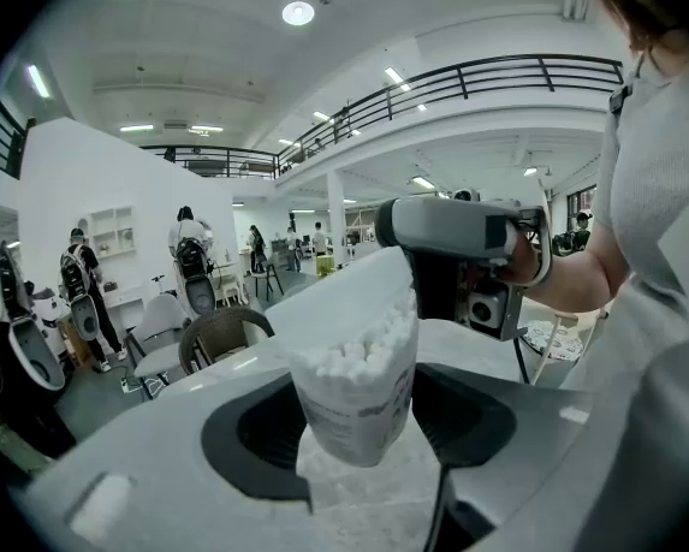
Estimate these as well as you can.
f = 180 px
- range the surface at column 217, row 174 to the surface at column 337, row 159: 333 centimetres
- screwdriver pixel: not in the image
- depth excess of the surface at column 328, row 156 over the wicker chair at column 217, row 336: 235 centimetres
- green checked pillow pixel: green checked pillow not found
